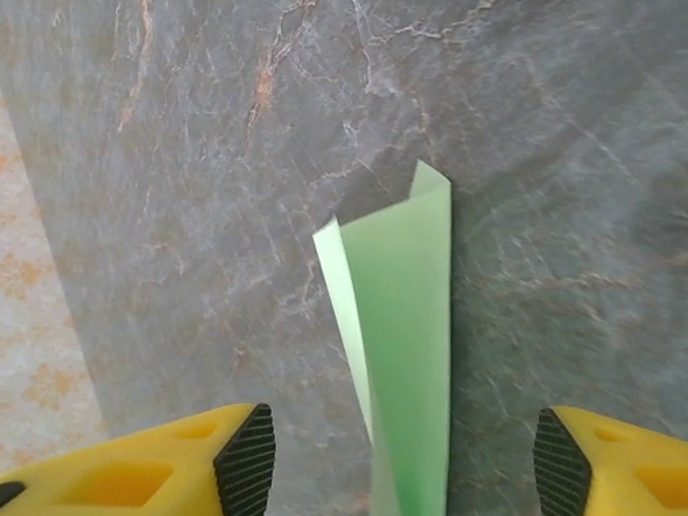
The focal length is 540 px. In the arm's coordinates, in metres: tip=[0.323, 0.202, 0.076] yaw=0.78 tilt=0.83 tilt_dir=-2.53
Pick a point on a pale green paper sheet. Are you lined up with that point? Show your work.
Pale green paper sheet: at (384, 260)
Where the gripper would land if lowered straight down: (579, 317)
Error right in the image ≈ -0.069 m
Error up in the image ≈ -0.005 m, ignoring height (the point only appears above the landing spot because of the viewpoint)
Image right, in the arm's axes = (cos(yaw), sin(yaw)) = (cos(0.78), sin(0.78)) = (0.711, 0.703)
Image up, in the arm's axes = (-sin(yaw), cos(yaw)) = (-0.703, 0.711)
Move = error right × image right + error up × image up = -0.069 × (0.711, 0.703) + (-0.005) × (-0.703, 0.711) = (-0.046, -0.052) m
Goal = tip + move = (0.323, 0.202) + (-0.046, -0.052) = (0.277, 0.150) m
Distance to move = √((-0.046)² + (-0.052)²) = 0.069 m
Lined up (within 0.02 m)? 0.069 ≥ 0.02, so no
